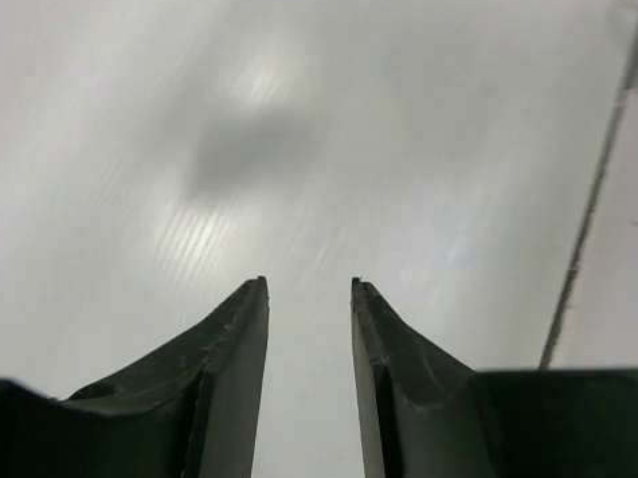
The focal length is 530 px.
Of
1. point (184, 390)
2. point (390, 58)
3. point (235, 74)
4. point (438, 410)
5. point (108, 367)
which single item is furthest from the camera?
point (390, 58)

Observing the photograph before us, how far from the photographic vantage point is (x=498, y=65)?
44.3 cm

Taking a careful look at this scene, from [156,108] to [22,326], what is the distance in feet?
0.54

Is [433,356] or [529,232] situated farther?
[529,232]

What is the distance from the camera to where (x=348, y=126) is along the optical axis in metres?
0.40

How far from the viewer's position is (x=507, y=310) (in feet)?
1.34

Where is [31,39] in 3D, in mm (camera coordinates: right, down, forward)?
(-192, -133, 350)

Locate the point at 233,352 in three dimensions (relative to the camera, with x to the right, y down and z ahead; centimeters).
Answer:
(-1.5, 2.0, 9.5)

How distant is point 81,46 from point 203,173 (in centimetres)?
12.0

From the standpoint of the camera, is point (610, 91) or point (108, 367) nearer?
point (108, 367)

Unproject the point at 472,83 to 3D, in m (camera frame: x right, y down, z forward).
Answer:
(0.128, -0.130, 0.432)

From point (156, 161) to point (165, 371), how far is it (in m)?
0.30

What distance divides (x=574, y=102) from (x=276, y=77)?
0.875ft

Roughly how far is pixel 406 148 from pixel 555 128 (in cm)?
14.4

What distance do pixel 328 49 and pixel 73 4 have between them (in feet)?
0.60

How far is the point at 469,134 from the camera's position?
1.393 feet

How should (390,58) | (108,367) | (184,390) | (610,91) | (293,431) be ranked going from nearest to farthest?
(184,390), (108,367), (293,431), (390,58), (610,91)

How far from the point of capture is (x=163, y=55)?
371mm

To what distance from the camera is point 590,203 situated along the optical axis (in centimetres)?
44.4

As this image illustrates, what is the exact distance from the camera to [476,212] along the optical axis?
415mm

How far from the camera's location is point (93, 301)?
33.6 cm

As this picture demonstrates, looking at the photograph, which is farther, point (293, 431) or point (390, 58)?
point (390, 58)

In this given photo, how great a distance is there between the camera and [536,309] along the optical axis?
41.5 cm
